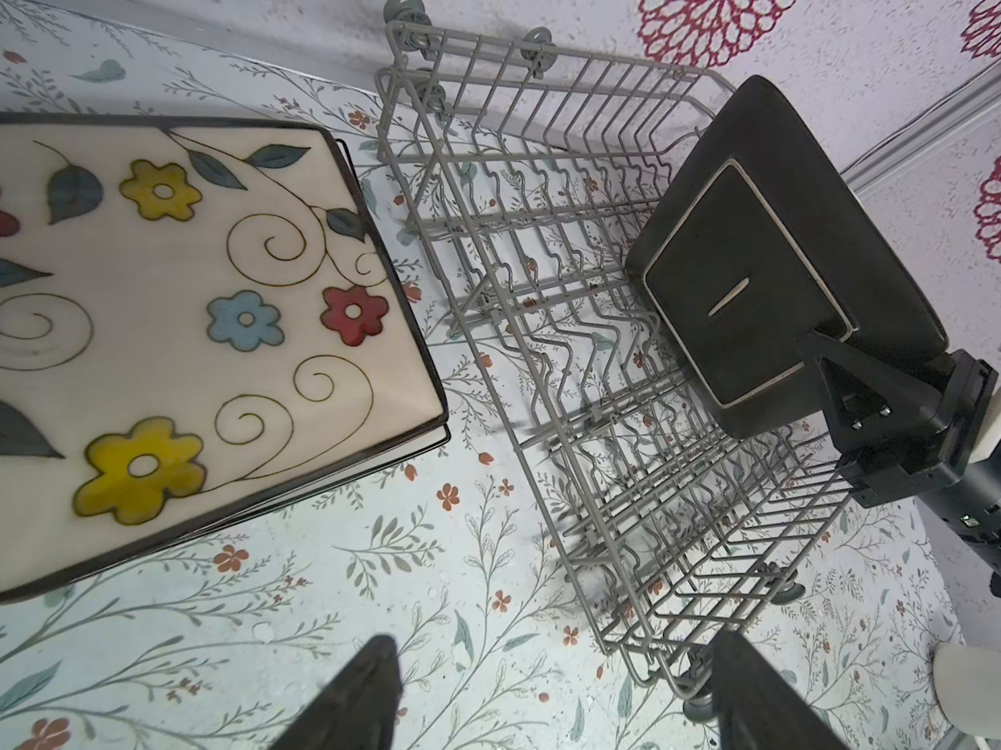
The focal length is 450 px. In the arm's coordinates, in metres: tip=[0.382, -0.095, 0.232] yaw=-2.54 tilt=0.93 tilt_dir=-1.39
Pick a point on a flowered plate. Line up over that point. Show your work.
Flowered plate: at (193, 368)
Where the gripper would land: (377, 611)
Offset right in the picture ≈ -0.112 m
Offset up in the picture ≈ 0.114 m
Picture right, in the arm's axes = (cos(yaw), sin(yaw)) = (cos(-2.54), sin(-2.54)) = (-0.824, -0.566)
Picture up, in the arm's axes = (-sin(yaw), cos(yaw)) = (0.566, -0.824)
Move = offset right · picture right + offset up · picture up = -0.112 · (-0.824, -0.566) + 0.114 · (0.566, -0.824) = (0.157, -0.031) m
Target = tip + move = (0.382, -0.095) + (0.157, -0.031) = (0.539, -0.126) m
Distance to move = √(0.157² + (-0.031)²) = 0.160 m
Lined up to begin with (within 0.02 m)? 0.160 ≥ 0.02, so no
